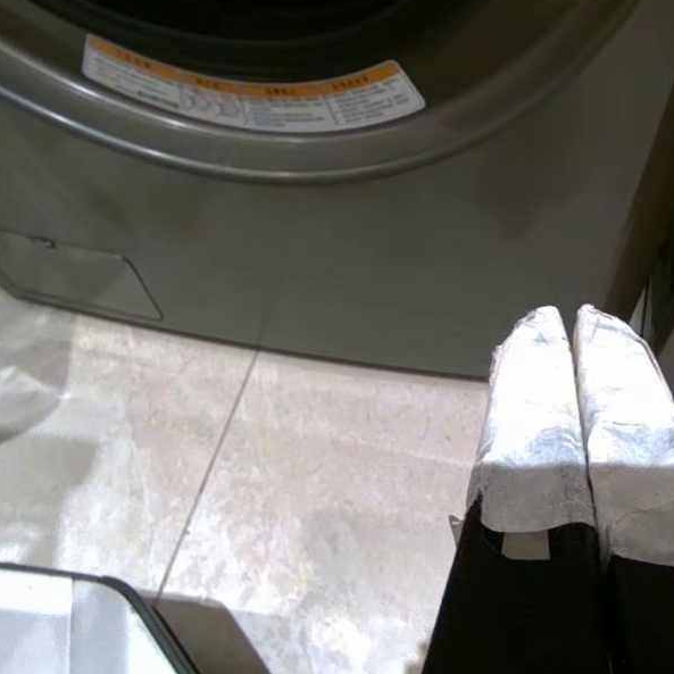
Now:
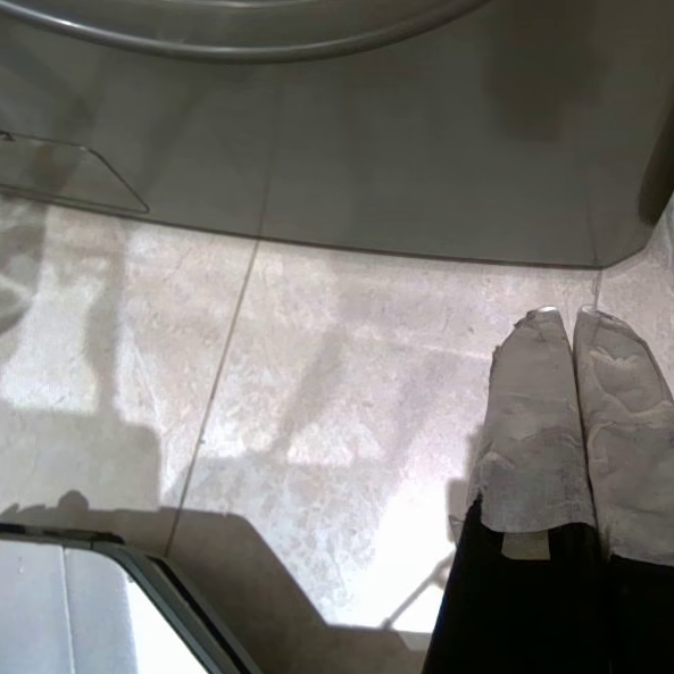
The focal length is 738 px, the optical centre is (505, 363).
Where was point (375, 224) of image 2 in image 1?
[368, 337]
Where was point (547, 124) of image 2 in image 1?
[525, 247]
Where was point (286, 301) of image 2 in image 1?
[279, 406]
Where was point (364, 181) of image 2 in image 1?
[363, 295]
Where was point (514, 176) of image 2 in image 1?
[494, 294]
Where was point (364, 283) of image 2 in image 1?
[352, 392]
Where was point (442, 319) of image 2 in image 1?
[422, 427]
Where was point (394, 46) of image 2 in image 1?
[404, 176]
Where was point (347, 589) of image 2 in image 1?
out of view
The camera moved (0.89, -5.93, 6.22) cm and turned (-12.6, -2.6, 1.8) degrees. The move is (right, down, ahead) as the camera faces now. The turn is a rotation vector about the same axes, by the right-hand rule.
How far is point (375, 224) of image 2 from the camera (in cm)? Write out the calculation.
Same point in image 1: (368, 337)
Lens distortion: small
Corrected for the turn = (368, 337) rotated by (12.6, 2.6, -1.8) degrees = (395, 175)
Disparity in y = 175 - 224 = -49 px
Pixels from centre = 175 - 363 = -188 px
Depth = (focal length · move down - pixels from centre · move ahead) / disparity = (738 · (-5.93) - (-188) · 6.22) / (-49) = (-4376.34 - (-1169.36)) / (-49) = -3206.98 / (-49) = 65.4 cm
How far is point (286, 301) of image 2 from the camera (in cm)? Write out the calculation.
Same point in image 1: (279, 406)
Lens distortion: small
Corrected for the turn = (279, 406) rotated by (12.6, 2.6, -1.8) degrees = (312, 250)
Disparity in y = 250 - 301 = -51 px
Pixels from centre = 250 - 363 = -113 px
Depth = (focal length · move down - pixels from centre · move ahead) / disparity = (738 · (-5.93) - (-113) · 6.22) / (-51) = (-4376.34 - (-702.86)) / (-51) = -3673.48 / (-51) = 72.0 cm
